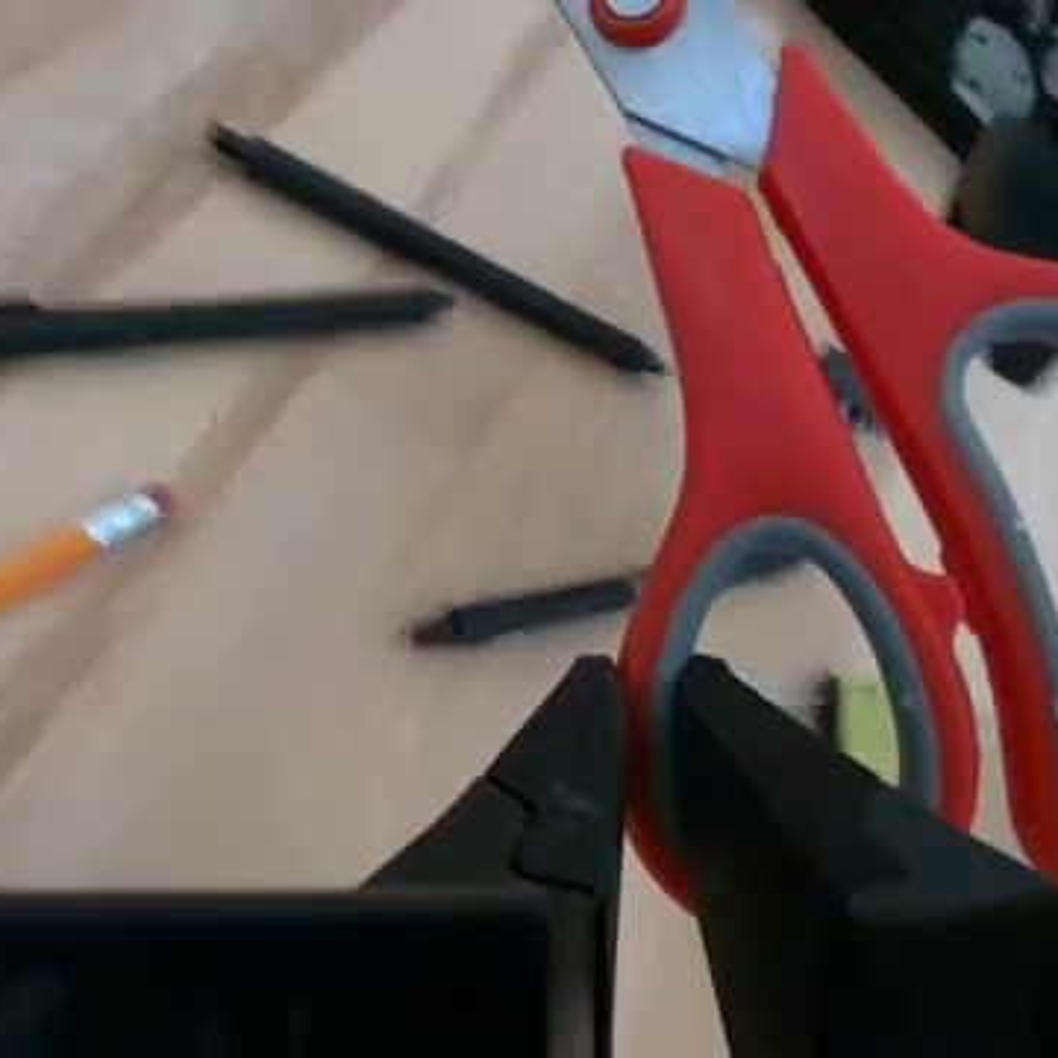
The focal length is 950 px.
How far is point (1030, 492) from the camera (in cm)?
40.4
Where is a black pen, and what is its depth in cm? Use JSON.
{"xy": [268, 163], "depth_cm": 24.6}
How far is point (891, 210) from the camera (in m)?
0.099
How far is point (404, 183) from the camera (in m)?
0.277
